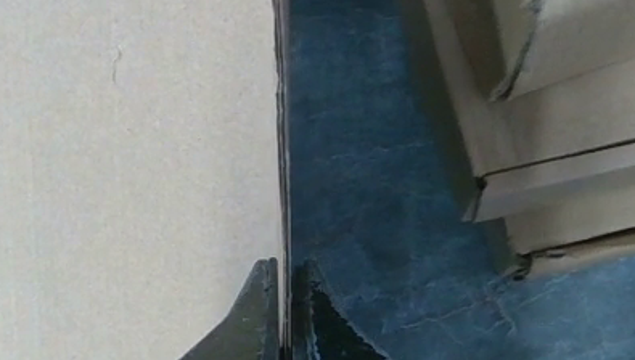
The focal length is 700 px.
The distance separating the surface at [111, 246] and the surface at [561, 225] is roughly 144 mm.
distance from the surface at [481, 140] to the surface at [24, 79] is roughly 165 mm
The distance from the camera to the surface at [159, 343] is 224 mm.
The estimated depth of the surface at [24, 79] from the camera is 246 mm.
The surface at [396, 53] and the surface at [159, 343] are 154 mm apart.
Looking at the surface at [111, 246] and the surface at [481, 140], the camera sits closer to the surface at [481, 140].
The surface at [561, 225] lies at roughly 210 mm from the camera.
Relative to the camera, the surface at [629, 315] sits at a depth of 259 mm.
